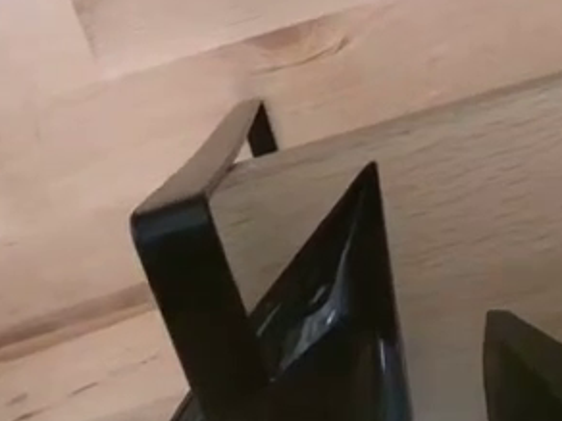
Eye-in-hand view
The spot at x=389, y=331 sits 11 centimetres from the camera.
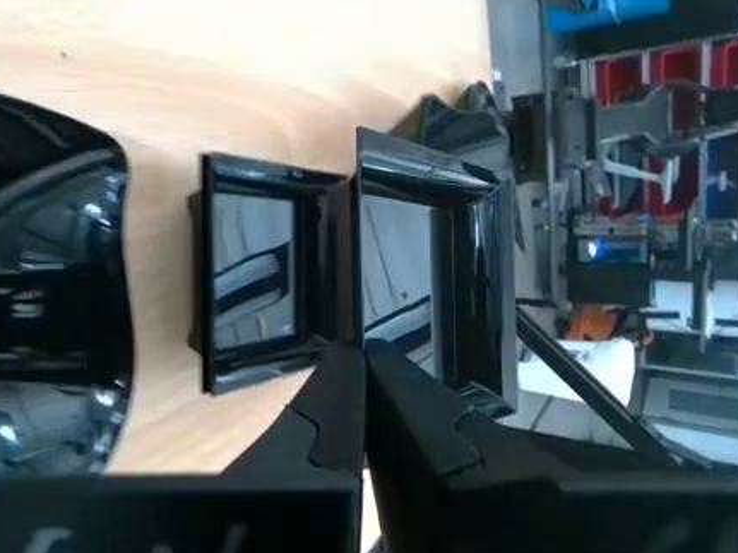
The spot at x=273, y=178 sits 16 centimetres from the camera.
